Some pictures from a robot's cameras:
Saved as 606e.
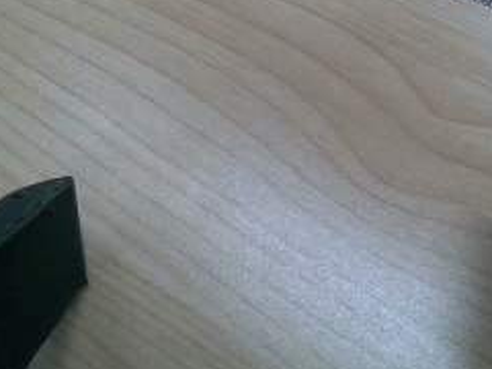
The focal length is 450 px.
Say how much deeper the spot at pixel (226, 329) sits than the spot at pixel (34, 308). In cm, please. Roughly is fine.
2 centimetres.
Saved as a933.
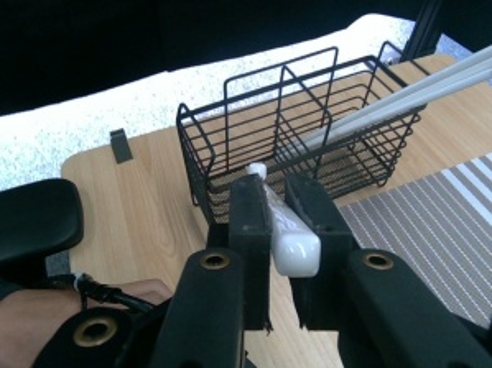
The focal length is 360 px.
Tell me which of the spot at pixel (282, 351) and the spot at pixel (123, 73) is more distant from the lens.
The spot at pixel (123, 73).
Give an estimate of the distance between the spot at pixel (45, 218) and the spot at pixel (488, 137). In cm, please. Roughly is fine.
53 centimetres.
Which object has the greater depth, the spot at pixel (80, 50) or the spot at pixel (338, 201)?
The spot at pixel (80, 50).
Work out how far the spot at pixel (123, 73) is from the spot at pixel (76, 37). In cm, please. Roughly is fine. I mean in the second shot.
20 centimetres.
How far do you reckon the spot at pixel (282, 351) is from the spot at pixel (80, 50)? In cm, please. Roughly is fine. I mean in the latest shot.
109 centimetres.
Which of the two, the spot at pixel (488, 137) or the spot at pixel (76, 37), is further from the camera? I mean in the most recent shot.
The spot at pixel (76, 37).
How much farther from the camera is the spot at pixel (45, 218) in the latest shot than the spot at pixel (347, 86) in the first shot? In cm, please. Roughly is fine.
25 centimetres.
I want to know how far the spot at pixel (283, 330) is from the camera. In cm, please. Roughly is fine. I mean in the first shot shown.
9 centimetres.
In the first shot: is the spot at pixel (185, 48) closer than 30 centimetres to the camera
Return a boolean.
True
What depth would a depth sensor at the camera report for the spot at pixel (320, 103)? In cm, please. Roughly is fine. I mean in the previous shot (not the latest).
11 centimetres.
